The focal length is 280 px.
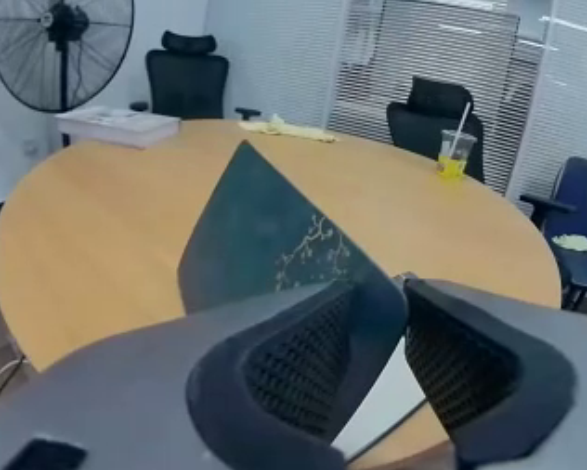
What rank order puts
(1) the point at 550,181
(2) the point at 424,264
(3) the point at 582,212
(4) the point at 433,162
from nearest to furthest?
(2) the point at 424,264, (4) the point at 433,162, (3) the point at 582,212, (1) the point at 550,181

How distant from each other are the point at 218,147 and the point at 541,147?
56.05 inches

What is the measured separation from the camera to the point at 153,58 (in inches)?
56.05

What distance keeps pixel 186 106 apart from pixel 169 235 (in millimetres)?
1514

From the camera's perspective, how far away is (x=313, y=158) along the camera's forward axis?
0.667 meters

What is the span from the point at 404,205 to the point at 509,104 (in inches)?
43.92

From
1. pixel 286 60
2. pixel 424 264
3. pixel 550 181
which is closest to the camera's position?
pixel 424 264

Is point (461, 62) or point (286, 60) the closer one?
point (461, 62)

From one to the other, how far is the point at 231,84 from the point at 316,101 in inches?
25.67

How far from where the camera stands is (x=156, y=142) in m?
0.627

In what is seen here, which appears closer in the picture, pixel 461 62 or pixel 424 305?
pixel 424 305

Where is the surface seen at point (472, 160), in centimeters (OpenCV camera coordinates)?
(78.6, -29.5, 104.0)

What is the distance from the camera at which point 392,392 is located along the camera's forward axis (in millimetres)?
192

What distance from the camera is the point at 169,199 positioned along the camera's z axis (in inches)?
16.67

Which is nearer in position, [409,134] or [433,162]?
[433,162]

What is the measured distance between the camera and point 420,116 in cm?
101.8

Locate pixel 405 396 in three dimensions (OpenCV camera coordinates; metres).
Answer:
(0.072, 0.120, 0.190)

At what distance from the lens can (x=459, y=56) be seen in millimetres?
1001

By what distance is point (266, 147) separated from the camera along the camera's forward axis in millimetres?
695

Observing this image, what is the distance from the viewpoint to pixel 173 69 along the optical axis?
4.878ft

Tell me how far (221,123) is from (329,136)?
347 millimetres

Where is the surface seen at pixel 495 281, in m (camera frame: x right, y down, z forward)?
(0.246, 0.075, 0.306)

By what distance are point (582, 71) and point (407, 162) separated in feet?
3.653
